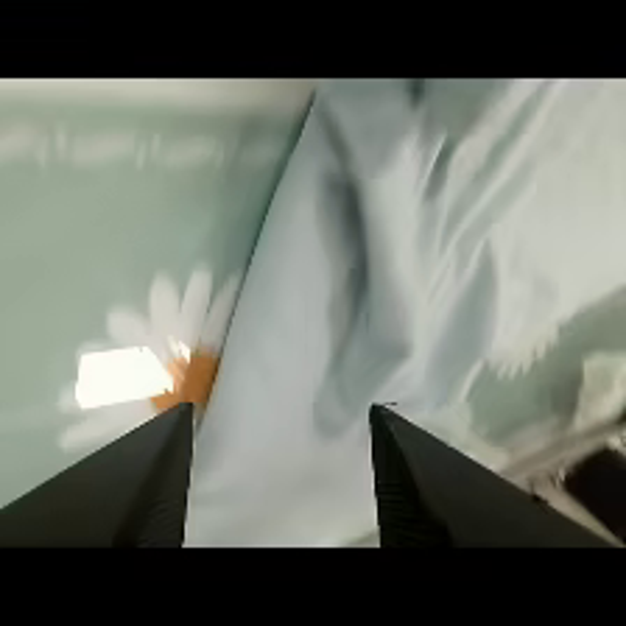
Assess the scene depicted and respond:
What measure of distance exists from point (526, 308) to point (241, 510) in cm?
25.4

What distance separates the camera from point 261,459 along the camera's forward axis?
1.187 ft

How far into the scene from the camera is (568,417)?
636mm

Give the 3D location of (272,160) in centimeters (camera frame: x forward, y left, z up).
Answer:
(28.6, 0.8, 7.0)

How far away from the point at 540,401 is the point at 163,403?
38.8 centimetres

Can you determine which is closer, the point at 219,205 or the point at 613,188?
the point at 219,205

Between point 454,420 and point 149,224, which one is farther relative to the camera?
point 454,420

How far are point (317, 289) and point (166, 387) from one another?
0.297 ft

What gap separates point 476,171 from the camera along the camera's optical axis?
1.246 ft

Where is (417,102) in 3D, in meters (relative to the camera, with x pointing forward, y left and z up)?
(0.325, -0.061, 0.108)

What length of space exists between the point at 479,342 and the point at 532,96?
0.525 ft

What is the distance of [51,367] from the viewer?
25.7 centimetres

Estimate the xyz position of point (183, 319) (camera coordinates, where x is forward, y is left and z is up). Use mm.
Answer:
(288, 47, 2)

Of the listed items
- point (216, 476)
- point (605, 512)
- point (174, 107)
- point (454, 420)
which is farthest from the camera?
point (605, 512)

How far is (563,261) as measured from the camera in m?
0.493

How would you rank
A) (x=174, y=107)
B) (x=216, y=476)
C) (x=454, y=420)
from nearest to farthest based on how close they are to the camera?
(x=174, y=107), (x=216, y=476), (x=454, y=420)

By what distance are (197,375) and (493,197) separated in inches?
8.41

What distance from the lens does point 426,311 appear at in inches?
15.64

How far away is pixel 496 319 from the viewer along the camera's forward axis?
1.483 ft

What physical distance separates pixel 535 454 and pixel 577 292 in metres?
0.170

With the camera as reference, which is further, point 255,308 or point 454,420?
point 454,420

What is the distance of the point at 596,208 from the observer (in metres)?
0.490

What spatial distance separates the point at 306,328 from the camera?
1.125 ft
